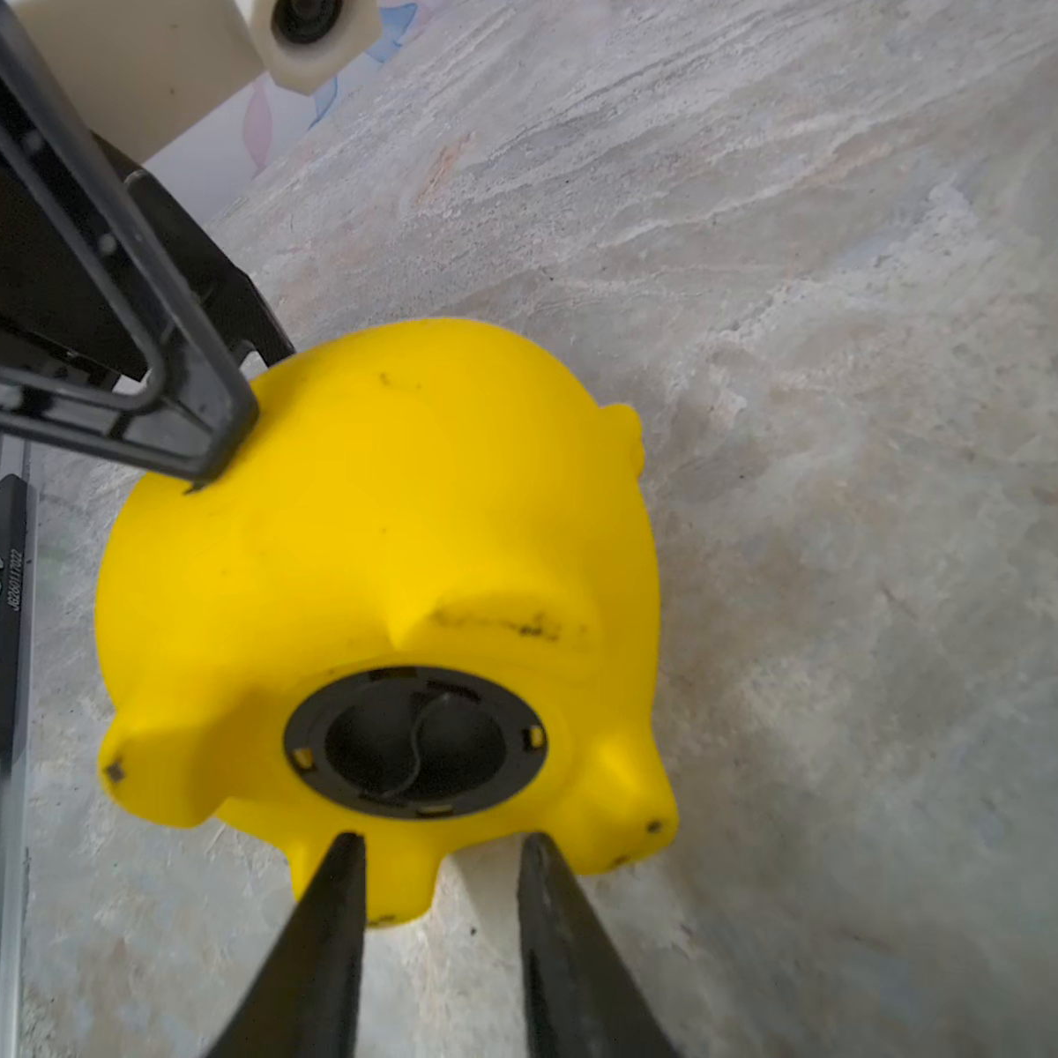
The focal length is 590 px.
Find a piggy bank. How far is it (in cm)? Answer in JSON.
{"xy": [376, 619], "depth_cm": 8.2}
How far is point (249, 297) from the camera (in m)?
0.19
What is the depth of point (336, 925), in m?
0.07
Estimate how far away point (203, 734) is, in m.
0.09
